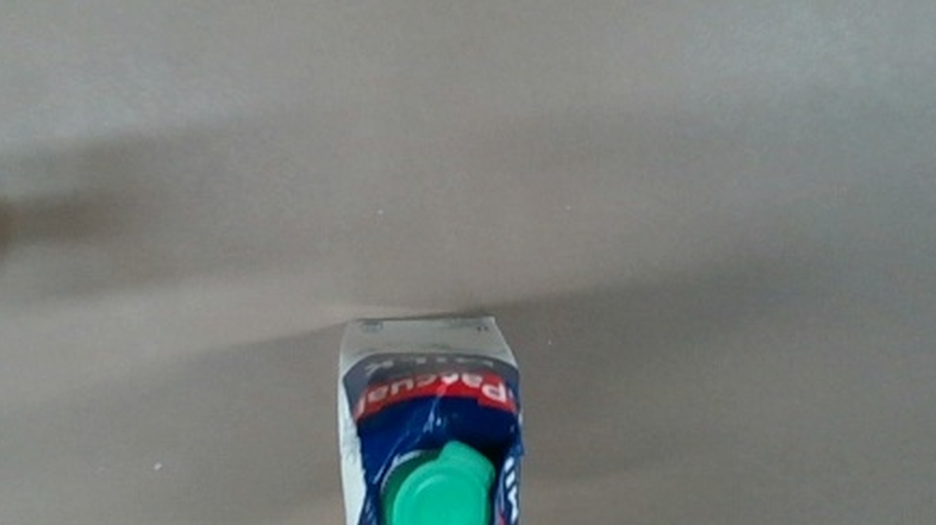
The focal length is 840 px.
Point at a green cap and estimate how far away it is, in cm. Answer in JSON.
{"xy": [435, 495], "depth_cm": 23.5}
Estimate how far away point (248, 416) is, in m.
0.43
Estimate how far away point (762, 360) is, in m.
0.43
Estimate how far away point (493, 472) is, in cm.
24.3
